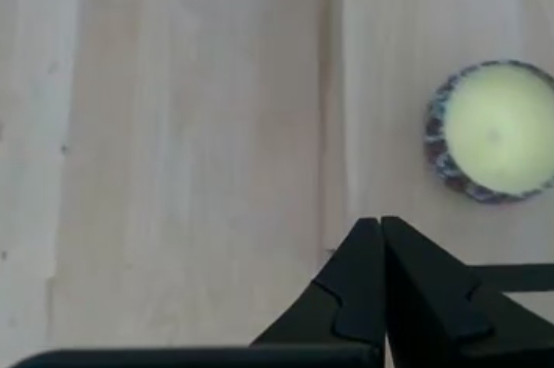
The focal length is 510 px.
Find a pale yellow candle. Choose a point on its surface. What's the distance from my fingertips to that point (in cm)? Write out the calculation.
Where the fingertips would meet: at (373, 235), depth ≈ 11.0 cm
Pale yellow candle: at (501, 133), depth ≈ 21.0 cm
Forward = object depth − fingertip depth = 21.0 − 11.0 = 10.0 cm
Right of the fingertips ≈ 6.3 cm
Down from the fingertips ≈ -2.5 cm
Straight-line distance = √(forward² + right² + down²) = √(10.0² + 6.3² + (-2.5)²) = 12.1 cm
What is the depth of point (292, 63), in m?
0.394
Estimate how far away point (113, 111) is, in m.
0.378
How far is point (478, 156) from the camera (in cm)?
20.8
